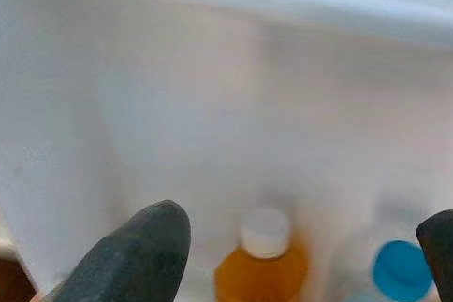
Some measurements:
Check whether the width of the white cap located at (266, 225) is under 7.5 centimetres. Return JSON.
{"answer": true}
